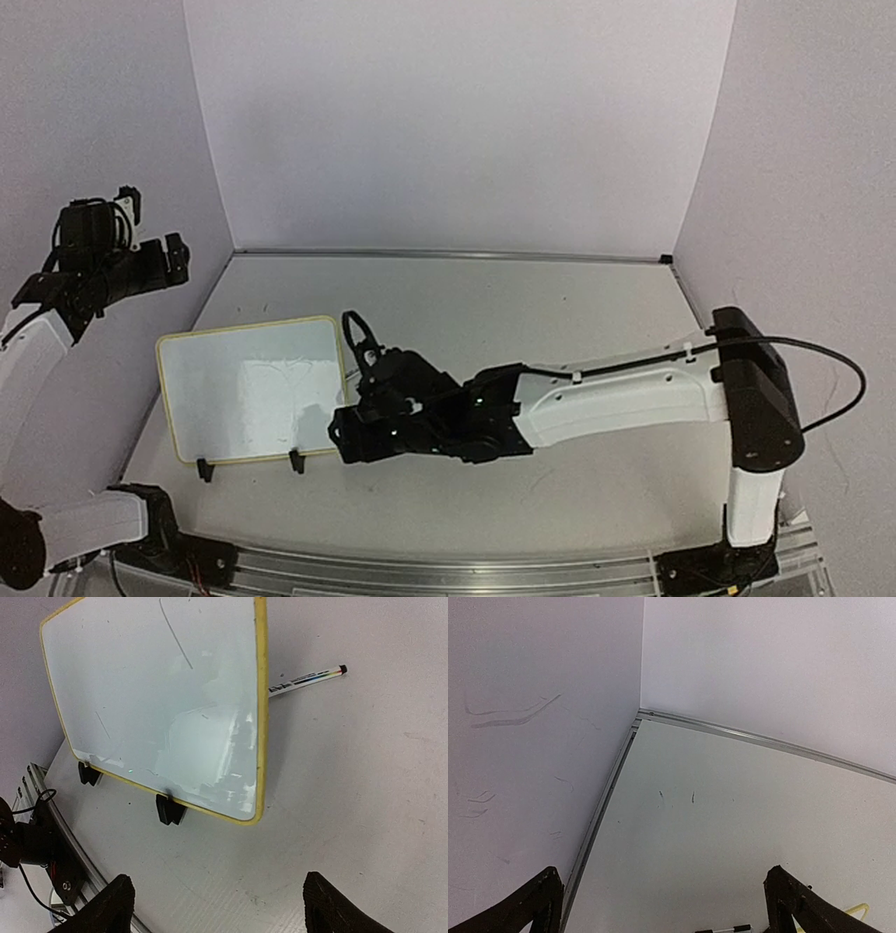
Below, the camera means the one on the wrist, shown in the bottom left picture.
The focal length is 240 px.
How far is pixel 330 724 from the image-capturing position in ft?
0.732

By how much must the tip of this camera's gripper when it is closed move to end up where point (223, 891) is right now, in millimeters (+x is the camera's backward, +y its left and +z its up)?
(-117, -2, -71)

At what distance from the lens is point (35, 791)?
377mm

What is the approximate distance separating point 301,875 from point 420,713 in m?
0.203

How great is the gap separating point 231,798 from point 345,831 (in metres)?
0.106

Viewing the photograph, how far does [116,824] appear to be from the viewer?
0.287 meters

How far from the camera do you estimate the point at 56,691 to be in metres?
0.260

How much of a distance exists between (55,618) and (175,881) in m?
0.325

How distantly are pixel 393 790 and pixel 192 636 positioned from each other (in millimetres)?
208

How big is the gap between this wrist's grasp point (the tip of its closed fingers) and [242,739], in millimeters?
96

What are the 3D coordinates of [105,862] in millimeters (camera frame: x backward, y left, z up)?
(-276, 149, -128)

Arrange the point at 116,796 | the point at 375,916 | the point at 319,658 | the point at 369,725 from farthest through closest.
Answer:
1. the point at 116,796
2. the point at 319,658
3. the point at 369,725
4. the point at 375,916

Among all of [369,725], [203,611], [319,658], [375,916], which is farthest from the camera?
[319,658]

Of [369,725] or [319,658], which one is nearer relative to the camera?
[369,725]

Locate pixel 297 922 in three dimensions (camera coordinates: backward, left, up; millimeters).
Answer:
(-175, -70, -139)

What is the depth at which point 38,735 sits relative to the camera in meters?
0.383

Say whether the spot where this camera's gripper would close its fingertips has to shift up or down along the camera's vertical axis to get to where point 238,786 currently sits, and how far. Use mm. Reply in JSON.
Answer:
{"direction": "up", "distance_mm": 35}

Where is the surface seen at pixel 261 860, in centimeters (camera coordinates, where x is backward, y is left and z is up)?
(-20.8, -3.9, -8.7)

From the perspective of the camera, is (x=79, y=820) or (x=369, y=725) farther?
(x=79, y=820)

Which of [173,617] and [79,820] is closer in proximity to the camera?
[173,617]

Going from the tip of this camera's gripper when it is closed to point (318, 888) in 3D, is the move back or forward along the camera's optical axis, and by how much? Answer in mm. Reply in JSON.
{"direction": "back", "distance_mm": 18}

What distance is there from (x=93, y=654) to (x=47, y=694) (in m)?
0.269

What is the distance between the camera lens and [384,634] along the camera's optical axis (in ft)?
0.737

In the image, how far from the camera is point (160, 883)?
0.238 metres

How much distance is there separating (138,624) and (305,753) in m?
0.187

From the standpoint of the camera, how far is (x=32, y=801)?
1.236 feet

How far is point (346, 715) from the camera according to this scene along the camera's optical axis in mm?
218
